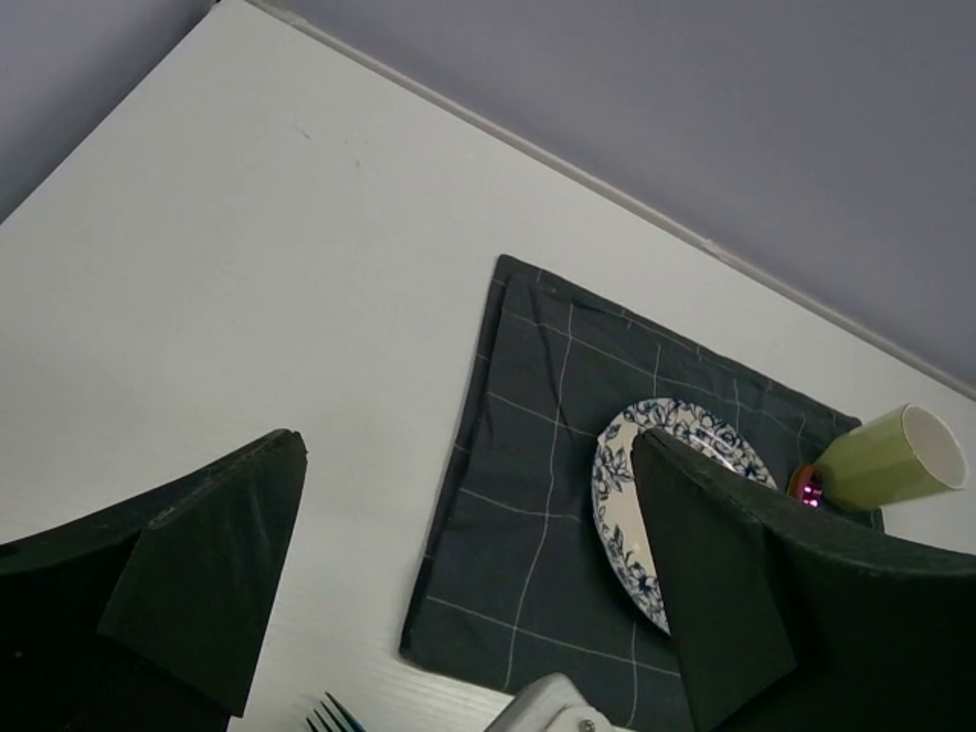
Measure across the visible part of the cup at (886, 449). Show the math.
Real span ≈ 7.8 cm
Endpoints: (879, 417), (899, 500)
Span in pixels = √((899 - 879)² + (500 - 417)²) = 85 px
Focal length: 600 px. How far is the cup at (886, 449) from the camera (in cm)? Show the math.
Depth = focal length × real span / span in pixels = 600 × 7.8 / 85 = 55.1 cm
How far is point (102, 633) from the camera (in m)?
0.074
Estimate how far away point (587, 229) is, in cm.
64.3
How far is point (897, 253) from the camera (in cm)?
70.9
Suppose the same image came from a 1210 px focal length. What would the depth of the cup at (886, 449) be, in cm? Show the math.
Depth = focal length × real span / span in pixels = 1210 × 7.8 / 85 = 111.0 cm
